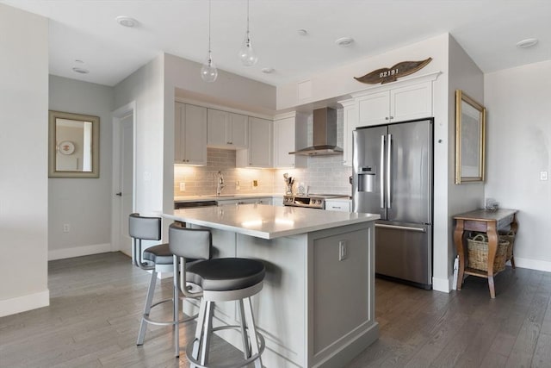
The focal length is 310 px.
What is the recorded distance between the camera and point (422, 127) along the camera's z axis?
3373mm

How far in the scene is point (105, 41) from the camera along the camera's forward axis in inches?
137

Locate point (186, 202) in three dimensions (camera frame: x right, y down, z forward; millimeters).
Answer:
(-1206, 245, 4160)

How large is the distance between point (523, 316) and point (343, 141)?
9.31ft

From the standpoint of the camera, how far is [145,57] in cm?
391

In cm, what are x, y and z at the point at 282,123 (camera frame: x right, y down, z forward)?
(13, -107, 548)

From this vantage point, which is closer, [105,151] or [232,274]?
[232,274]

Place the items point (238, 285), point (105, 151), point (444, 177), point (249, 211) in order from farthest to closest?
1. point (105, 151)
2. point (444, 177)
3. point (249, 211)
4. point (238, 285)

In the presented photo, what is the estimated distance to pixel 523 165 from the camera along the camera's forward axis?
4145 mm

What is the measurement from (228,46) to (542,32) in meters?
3.38

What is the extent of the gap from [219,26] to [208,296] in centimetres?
271

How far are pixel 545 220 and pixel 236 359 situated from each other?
14.1ft

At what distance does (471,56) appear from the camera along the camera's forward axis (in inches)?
151

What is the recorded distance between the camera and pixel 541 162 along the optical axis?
4.02 meters

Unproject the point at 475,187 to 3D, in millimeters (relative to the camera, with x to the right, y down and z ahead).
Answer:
(2699, 46, 4145)

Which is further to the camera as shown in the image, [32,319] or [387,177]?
[387,177]

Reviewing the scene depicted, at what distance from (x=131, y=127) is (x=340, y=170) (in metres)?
3.46

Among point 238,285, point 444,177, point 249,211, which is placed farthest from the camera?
point 444,177

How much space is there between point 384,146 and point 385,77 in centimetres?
83

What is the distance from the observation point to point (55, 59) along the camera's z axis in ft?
13.0

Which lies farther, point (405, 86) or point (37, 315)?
point (405, 86)

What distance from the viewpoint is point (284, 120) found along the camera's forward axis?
5449 millimetres

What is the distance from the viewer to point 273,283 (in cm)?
195
